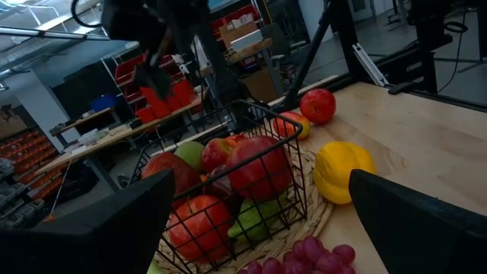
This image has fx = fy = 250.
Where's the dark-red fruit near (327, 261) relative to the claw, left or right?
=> Right.
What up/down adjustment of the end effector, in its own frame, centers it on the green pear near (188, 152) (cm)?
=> Down by 11.9 centimeters.
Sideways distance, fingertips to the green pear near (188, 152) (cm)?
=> Left by 11.5 centimeters.
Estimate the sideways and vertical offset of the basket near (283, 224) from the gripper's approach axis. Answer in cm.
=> Right by 3.9 centimeters / down by 16.2 centimeters.
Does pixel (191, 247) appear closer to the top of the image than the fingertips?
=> No.
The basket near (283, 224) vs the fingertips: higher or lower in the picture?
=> Lower.
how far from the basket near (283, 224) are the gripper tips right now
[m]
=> Around 0.238 meters.
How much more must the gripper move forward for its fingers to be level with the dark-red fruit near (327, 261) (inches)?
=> Around 2.7 inches.
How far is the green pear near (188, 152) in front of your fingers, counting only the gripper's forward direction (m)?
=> Around 0.314 meters.
